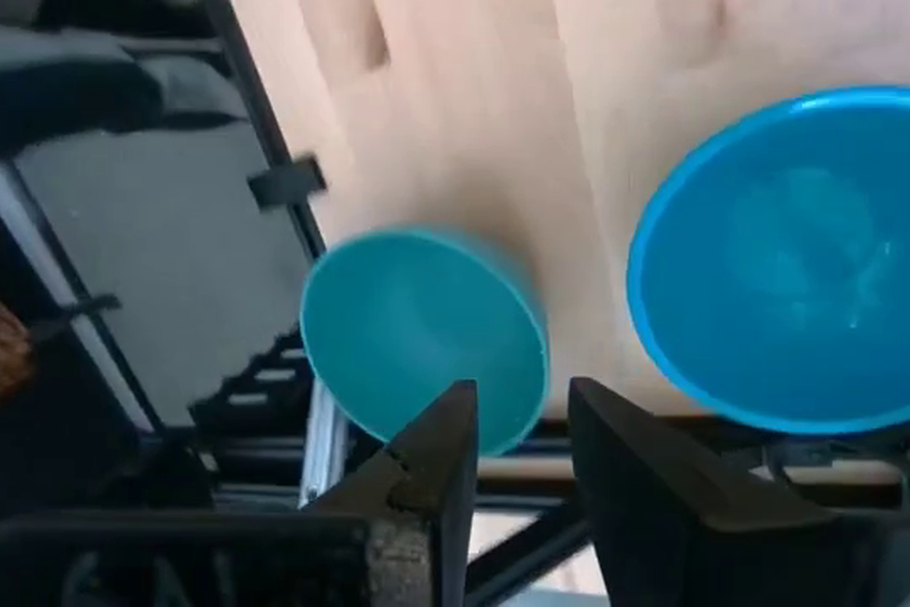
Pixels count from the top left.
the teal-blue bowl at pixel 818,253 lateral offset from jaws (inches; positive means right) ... 6.5
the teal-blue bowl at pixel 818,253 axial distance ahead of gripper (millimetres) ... 168
